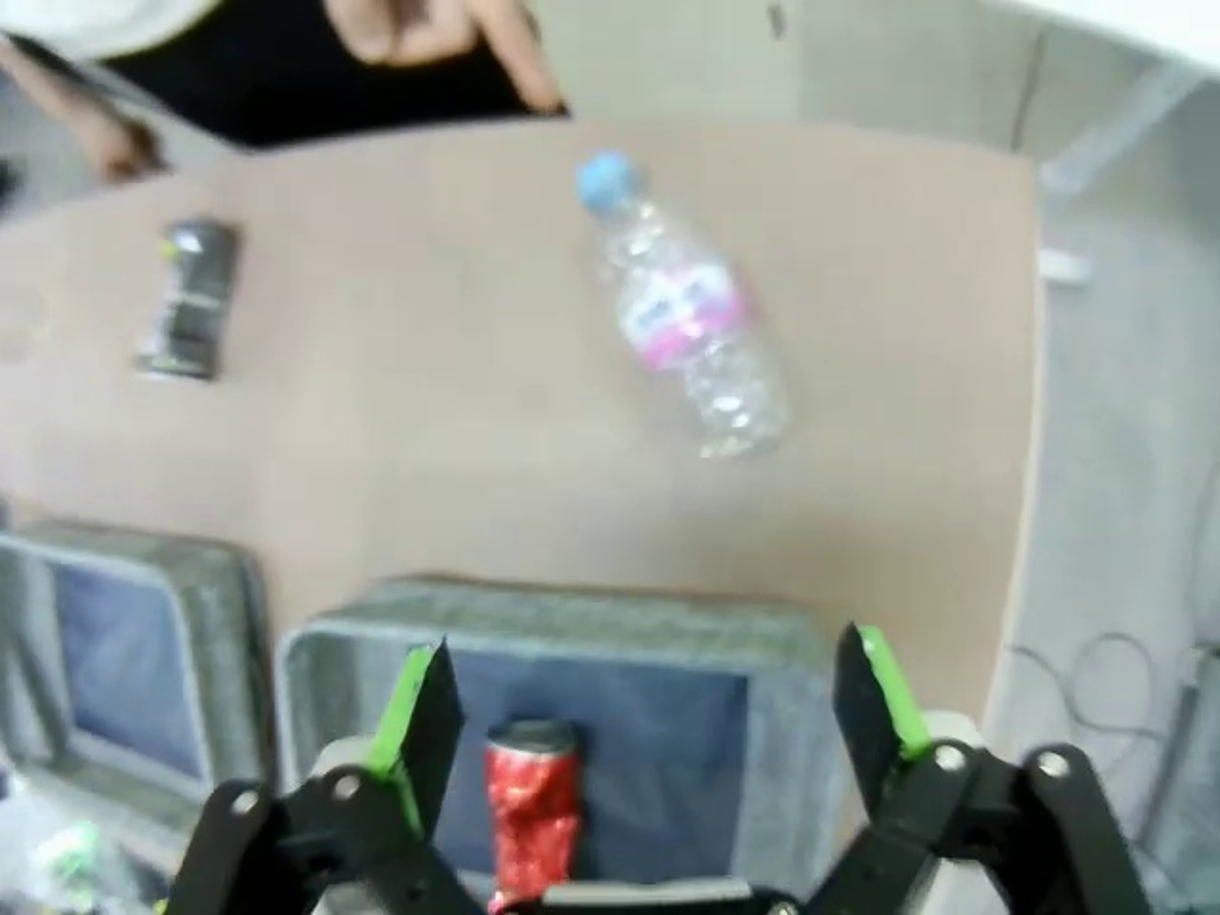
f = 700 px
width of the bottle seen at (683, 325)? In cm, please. 6.6 cm
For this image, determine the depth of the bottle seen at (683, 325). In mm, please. 329 mm
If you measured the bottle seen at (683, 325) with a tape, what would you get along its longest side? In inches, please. 6.9 in
